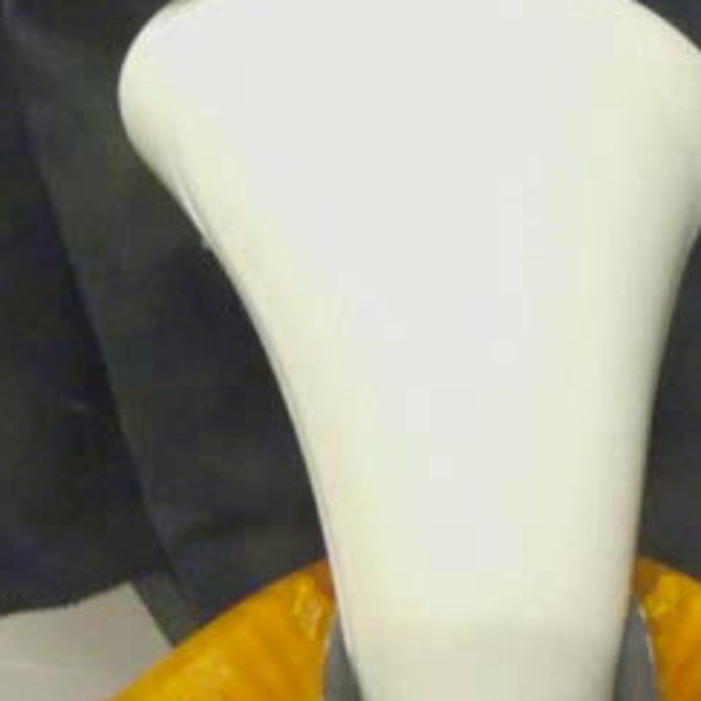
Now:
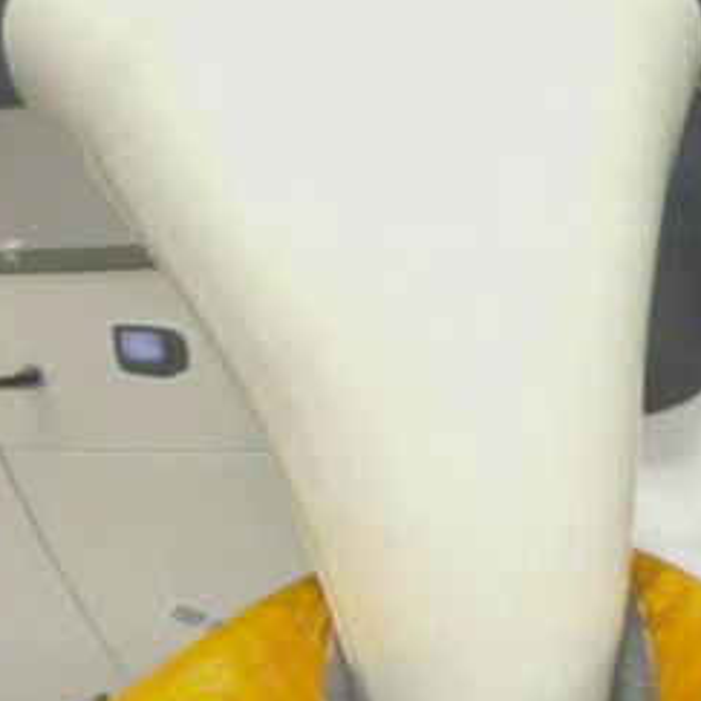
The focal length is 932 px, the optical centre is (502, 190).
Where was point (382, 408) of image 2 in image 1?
moved
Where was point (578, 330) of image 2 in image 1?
moved
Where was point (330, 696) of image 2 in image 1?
on the gripper
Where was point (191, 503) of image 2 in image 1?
out of view
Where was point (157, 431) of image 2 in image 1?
out of view
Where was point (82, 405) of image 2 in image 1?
out of view
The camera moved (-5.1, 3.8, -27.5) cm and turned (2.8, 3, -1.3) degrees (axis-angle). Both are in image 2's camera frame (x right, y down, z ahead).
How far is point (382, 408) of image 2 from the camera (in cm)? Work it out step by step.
In image 1: it moved, so can't triangulate
Depth ~ 11.5 cm
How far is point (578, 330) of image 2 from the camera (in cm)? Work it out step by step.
In image 1: it moved, so can't triangulate
Depth ~ 12.4 cm
